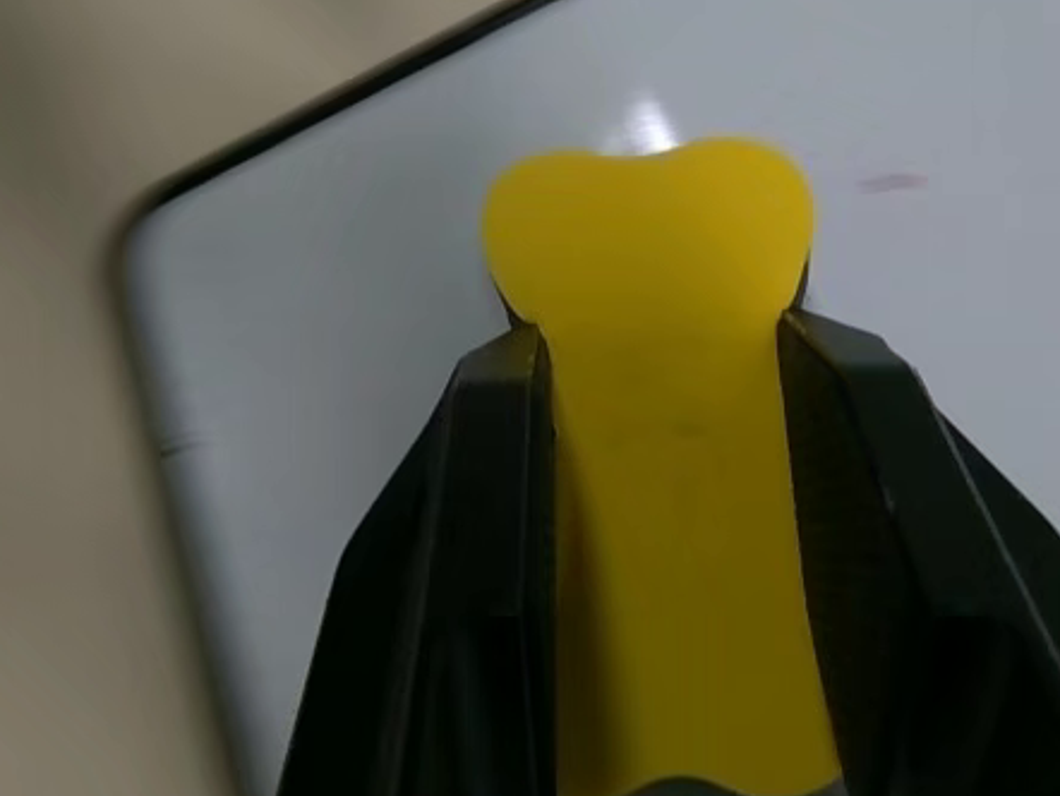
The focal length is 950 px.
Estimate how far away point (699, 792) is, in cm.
8.4
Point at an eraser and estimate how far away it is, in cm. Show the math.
Pixel: (660, 418)
Endpoints: (643, 157), (675, 778)
Size in pixels = √((675 - 643)² + (778 - 157)²) = 622 px
True size ≈ 6.1 cm
Distance from the camera = focal length · true size / size in pixels = 950 · 6.1 / 622 = 9.3 cm
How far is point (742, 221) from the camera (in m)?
0.103
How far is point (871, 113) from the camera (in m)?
0.126
